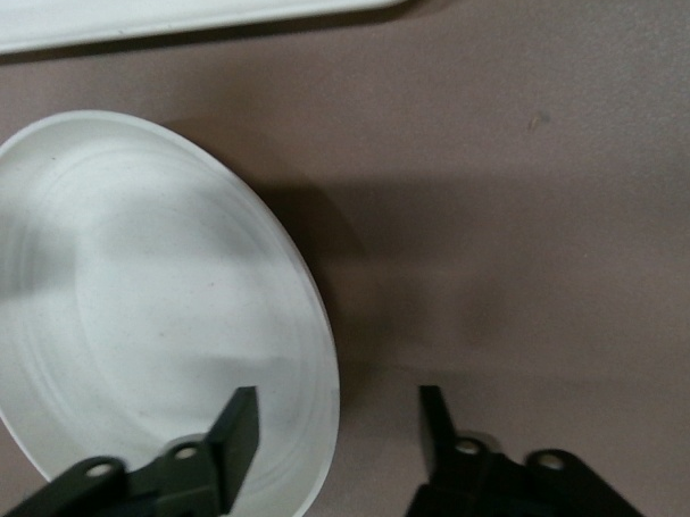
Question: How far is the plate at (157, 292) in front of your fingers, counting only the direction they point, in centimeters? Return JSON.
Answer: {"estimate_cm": 4.5}

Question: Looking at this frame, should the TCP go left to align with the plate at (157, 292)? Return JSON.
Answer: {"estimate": true}

